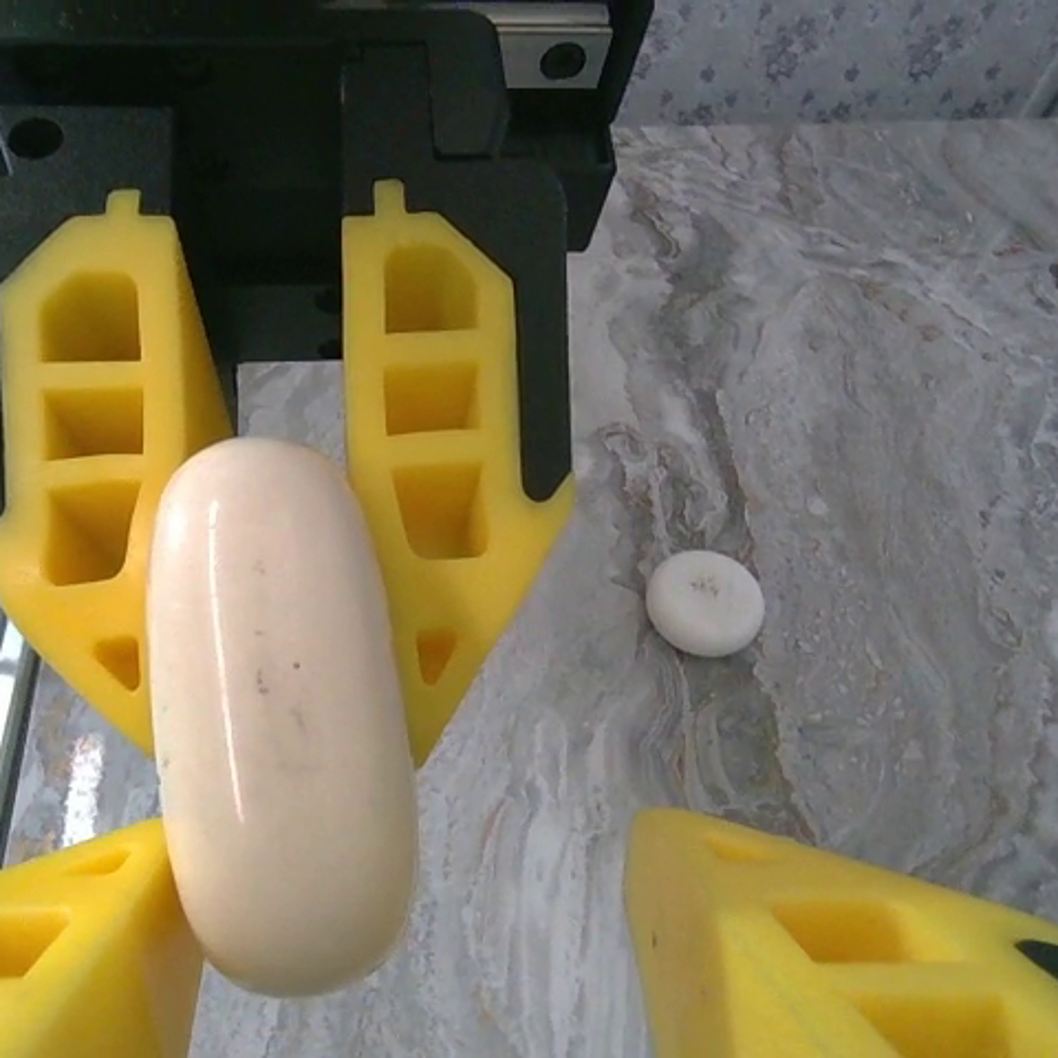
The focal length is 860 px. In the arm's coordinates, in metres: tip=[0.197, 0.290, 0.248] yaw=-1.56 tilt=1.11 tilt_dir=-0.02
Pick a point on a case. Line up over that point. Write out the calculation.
Case: pixel (281, 706)
Spot straight below the gripper: (420, 855)
Gap right in the picture ~ -0.014 m
Gap up in the picture ~ 0.003 m
Picture right, in the arm's axes = (cos(yaw), sin(yaw)) = (cos(-1.56), sin(-1.56)) = (0.011, -1.000)
Picture up, in the arm's axes = (-sin(yaw), cos(yaw)) = (1.000, 0.011)
Move = gap right * picture right + gap up * picture up = -0.014 * (0.011, -1.000) + 0.003 * (1.000, 0.011) = (0.003, 0.014) m
New position = tip + move = (0.197, 0.290) + (0.003, 0.014) = (0.200, 0.304) m
Distance to move = sqrt(0.003**2 + 0.014**2) = 0.014 m
Already lined up (within 0.02 m)? 0.014 < 0.02, so yes
